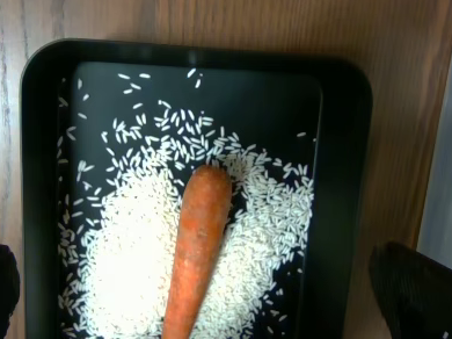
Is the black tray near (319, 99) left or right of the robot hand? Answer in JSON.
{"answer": "right"}
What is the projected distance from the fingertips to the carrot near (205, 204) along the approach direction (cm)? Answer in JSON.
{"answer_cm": 10.7}
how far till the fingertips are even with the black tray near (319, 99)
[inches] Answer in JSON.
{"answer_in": 6.2}
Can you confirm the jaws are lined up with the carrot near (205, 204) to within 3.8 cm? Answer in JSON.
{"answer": false}
